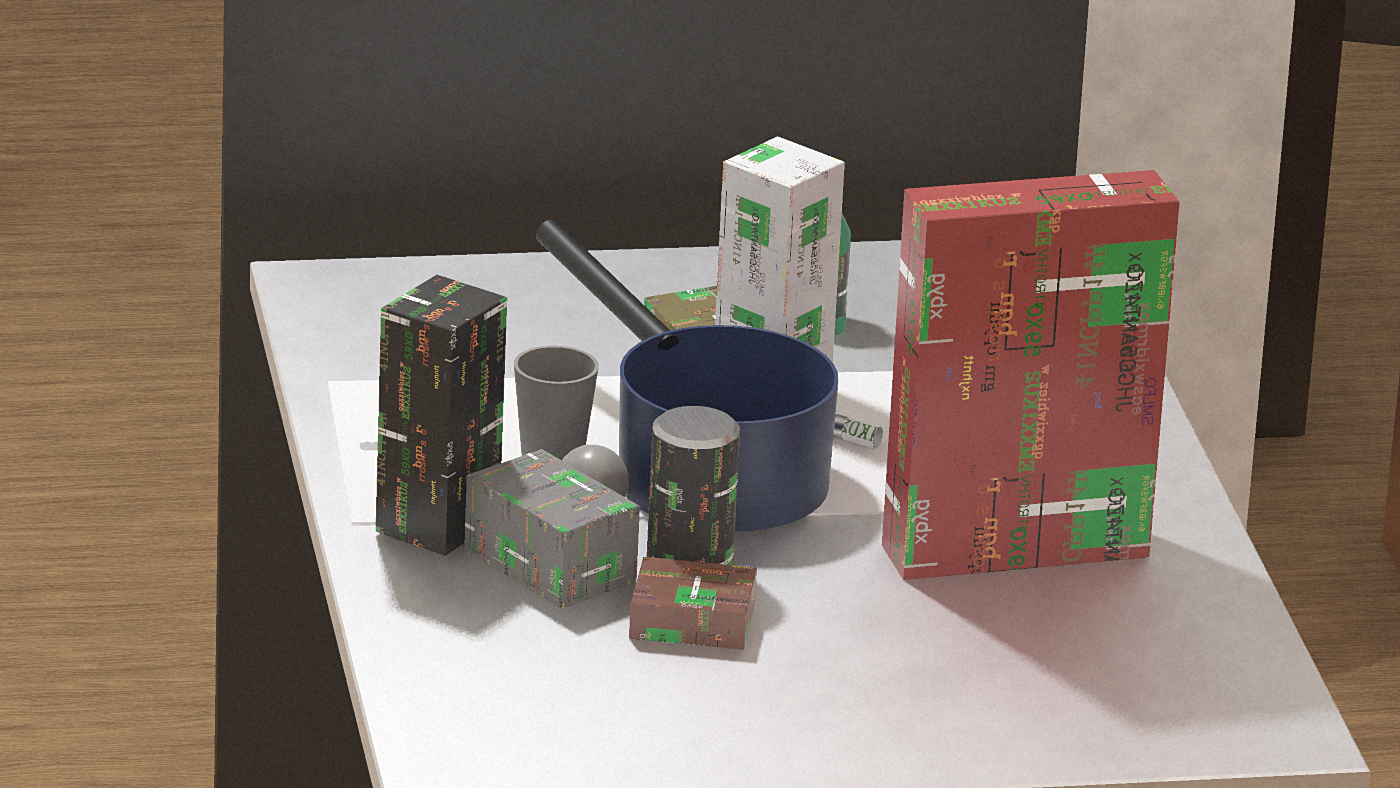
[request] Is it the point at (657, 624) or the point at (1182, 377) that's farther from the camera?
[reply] The point at (1182, 377).
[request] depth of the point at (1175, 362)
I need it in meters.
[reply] About 6.26 m.
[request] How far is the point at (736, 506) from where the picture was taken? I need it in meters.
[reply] About 5.02 m.
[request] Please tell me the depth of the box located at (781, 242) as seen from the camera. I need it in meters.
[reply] About 5.14 m.
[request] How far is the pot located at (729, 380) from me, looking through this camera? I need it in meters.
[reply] About 5.15 m.
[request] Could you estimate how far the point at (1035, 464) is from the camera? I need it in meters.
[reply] About 4.96 m.
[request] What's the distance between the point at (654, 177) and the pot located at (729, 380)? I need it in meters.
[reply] About 0.47 m.
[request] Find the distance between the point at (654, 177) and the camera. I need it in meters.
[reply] About 5.58 m.
